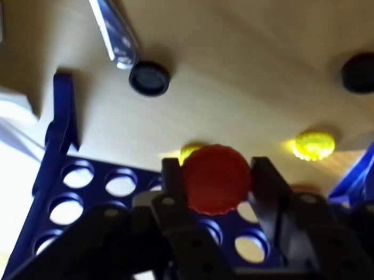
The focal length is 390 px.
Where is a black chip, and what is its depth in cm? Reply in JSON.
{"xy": [150, 79], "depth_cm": 29.7}
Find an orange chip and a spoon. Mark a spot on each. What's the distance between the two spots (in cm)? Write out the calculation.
Orange chip: pixel (217, 179), depth ~ 16.9 cm
Spoon: pixel (111, 20), depth ~ 26.5 cm
Difference across the image ~ 11.1 cm
Depth difference = 26.5 - 16.9 = 9.6 cm
Straight-line distance = sqrt(difference across the image**2 + depth difference**2) = sqrt(11.1**2 + 9.6**2) = 14.7 cm
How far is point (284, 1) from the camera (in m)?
0.236
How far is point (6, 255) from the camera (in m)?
0.697
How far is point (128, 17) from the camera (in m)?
0.266
